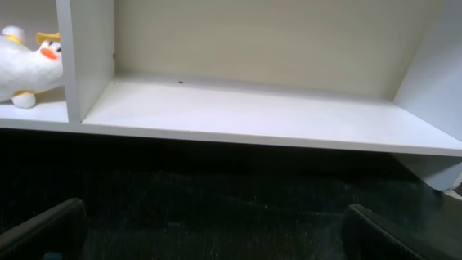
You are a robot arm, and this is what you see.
Prompt: Robot self-check: advance 5 inches in gripper direction; still short of the white duck plush? (Y/N)
Response: Y

Prompt: Looking at the gripper, is the white duck plush off to its left or its right?
Response: Left

